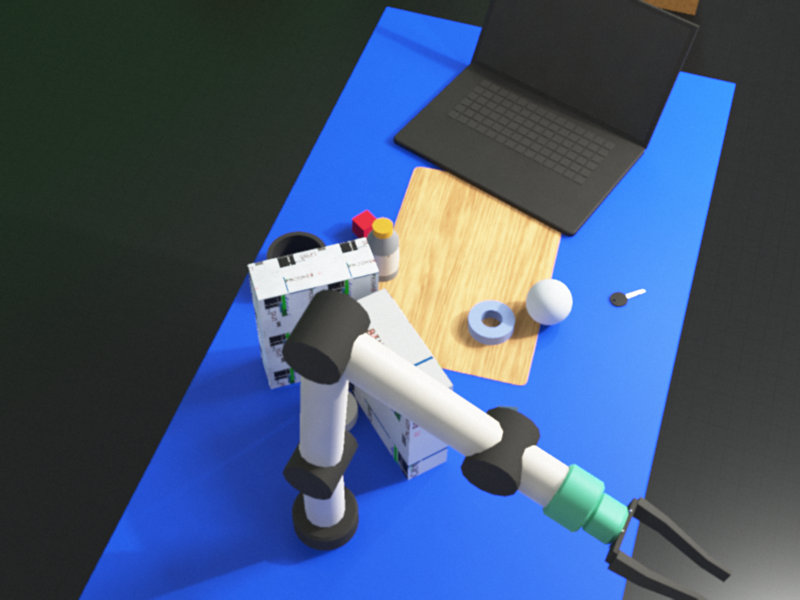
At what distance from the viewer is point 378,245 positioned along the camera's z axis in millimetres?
1677

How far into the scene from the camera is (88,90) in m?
3.311

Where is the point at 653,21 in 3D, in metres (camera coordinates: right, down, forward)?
(0.403, -0.442, 1.826)

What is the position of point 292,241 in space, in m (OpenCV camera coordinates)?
(-0.163, -0.089, 1.741)

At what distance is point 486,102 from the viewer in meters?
1.960

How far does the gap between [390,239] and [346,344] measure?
566 millimetres

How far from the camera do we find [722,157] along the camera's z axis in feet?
10.439

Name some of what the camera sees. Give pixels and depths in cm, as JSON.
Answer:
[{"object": "key", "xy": [622, 298], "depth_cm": 172.3}]

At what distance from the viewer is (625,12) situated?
1.845m

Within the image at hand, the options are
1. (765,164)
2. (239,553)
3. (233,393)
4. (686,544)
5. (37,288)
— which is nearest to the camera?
(686,544)

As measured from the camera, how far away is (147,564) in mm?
1462

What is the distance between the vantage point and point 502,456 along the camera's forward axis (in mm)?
1196

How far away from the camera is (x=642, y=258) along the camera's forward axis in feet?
5.820

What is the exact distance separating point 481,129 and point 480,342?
42.7 cm

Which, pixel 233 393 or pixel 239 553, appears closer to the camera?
pixel 239 553

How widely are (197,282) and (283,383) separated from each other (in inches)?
52.53

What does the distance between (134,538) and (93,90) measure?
83.19 inches

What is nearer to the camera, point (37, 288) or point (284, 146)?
point (37, 288)
